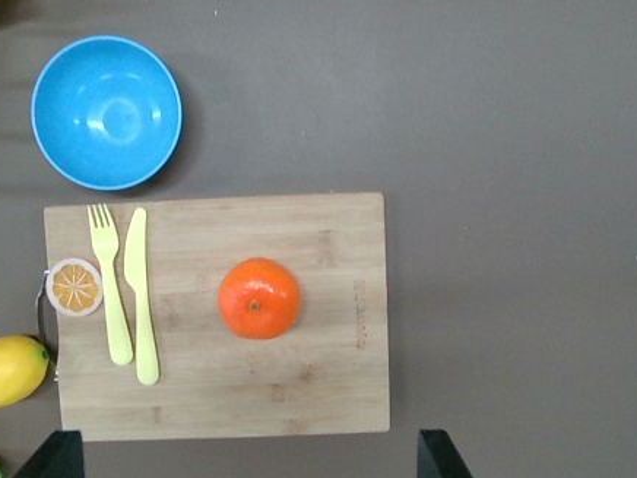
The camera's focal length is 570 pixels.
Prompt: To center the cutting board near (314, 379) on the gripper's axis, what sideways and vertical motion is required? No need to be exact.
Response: 36mm right, 120mm down

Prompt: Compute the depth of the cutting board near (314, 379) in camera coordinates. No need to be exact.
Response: Roughly 557mm

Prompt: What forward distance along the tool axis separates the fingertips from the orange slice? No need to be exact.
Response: Roughly 385mm

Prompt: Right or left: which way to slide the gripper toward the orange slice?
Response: Left

